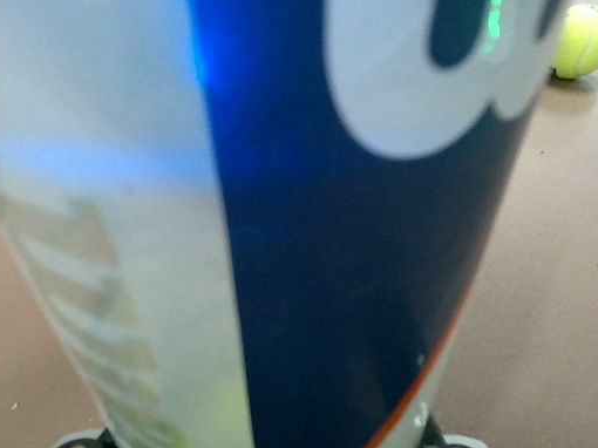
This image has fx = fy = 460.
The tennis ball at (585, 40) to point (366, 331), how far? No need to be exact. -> 48 centimeters
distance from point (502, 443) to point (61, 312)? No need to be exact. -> 18 centimeters
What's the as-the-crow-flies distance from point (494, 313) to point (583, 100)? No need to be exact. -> 31 centimeters
